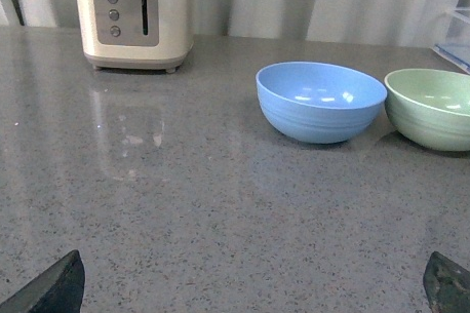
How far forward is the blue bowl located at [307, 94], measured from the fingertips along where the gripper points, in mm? 385 mm
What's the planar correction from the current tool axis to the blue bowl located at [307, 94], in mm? 102 mm right / 82 mm down
